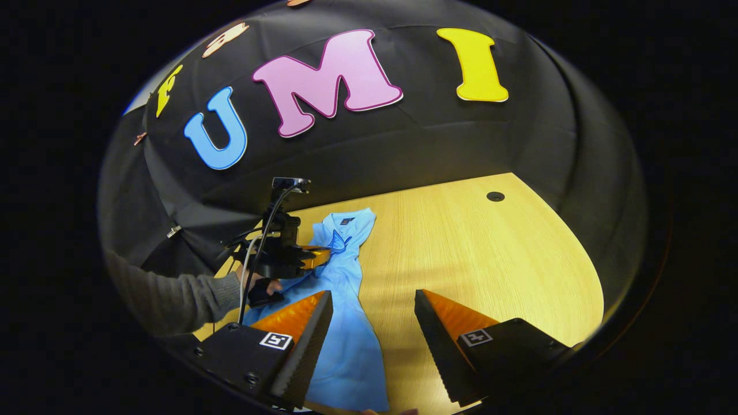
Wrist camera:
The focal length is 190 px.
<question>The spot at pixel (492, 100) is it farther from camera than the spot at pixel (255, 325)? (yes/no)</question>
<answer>Yes</answer>
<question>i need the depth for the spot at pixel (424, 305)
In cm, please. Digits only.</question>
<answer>11.5</answer>
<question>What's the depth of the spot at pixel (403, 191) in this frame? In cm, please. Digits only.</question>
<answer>60.9</answer>
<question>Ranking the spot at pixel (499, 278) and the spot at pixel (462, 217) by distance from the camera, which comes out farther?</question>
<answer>spot at pixel (462, 217)</answer>
